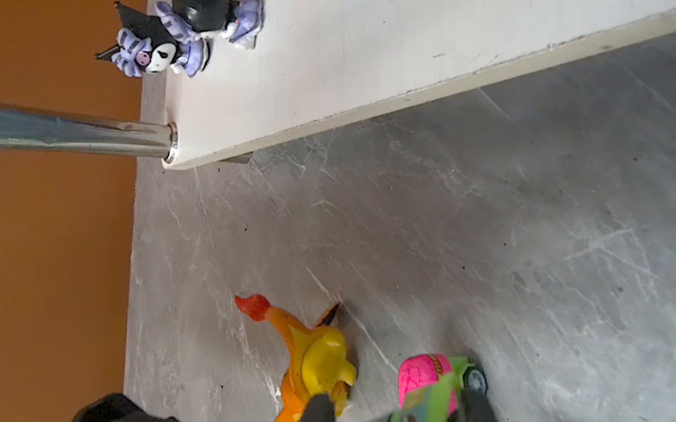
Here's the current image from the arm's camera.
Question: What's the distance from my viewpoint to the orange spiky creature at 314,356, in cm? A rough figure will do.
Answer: Roughly 31 cm.

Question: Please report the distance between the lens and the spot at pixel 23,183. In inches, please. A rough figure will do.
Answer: It's about 28 in away.

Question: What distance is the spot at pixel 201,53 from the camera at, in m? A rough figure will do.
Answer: Maybe 0.36 m.

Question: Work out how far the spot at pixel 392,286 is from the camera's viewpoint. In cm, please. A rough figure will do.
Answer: 31 cm or so.

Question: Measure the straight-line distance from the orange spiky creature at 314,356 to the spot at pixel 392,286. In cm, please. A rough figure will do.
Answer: It comes to 6 cm.

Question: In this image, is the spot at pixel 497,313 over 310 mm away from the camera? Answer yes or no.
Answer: No.

